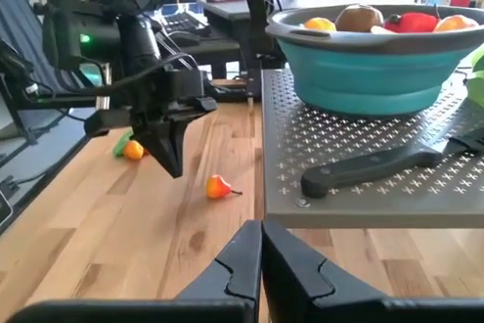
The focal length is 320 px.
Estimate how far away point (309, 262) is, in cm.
7.3
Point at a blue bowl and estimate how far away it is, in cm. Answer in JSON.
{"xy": [366, 73], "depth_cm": 24.4}
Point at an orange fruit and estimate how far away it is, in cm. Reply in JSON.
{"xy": [457, 23], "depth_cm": 23.4}
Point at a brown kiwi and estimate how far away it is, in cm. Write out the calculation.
Location: (359, 18)
Opposite edges: (337, 18), (382, 18)
Span in pixels = 382 - 337 = 45 px
Real span ~ 3.8 cm
Depth = focal length * real span / span in pixels = 320 * 3.8 / 45 = 27.0 cm
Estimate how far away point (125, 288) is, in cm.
31.1
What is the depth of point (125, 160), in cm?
52.7
